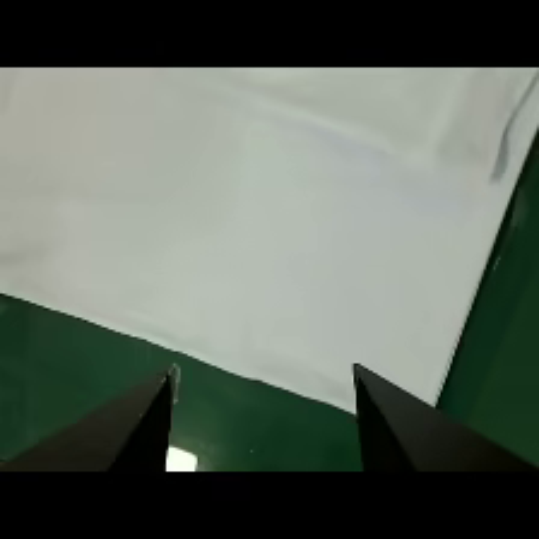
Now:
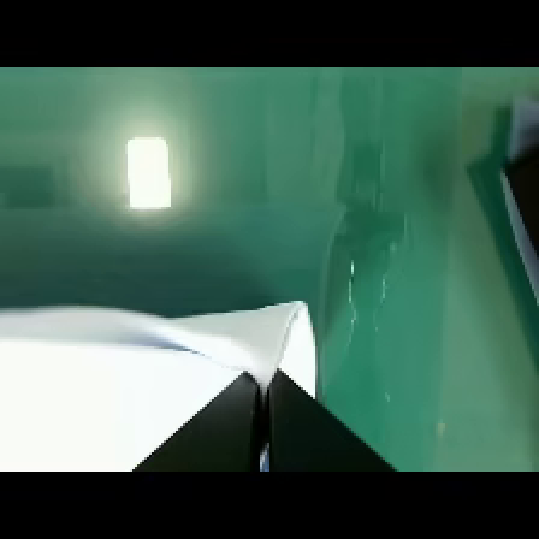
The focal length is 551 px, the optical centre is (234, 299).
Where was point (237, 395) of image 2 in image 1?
on the gripper
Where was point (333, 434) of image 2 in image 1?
on the gripper
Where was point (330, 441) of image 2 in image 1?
on the gripper
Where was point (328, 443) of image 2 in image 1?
on the gripper
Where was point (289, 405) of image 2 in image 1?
on the gripper
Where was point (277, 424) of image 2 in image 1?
on the gripper
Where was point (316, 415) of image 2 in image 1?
on the gripper
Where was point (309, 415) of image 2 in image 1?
on the gripper
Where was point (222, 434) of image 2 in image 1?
on the gripper
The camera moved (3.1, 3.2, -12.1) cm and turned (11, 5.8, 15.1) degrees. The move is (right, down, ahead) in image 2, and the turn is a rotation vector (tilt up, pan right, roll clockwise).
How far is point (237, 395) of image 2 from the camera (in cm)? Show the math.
In image 1: it moves with the camera, so can't triangulate
Depth by eye ≈ 14.1 cm
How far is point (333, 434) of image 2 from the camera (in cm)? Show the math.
In image 1: it moves with the camera, so can't triangulate
Depth by eye ≈ 11.7 cm
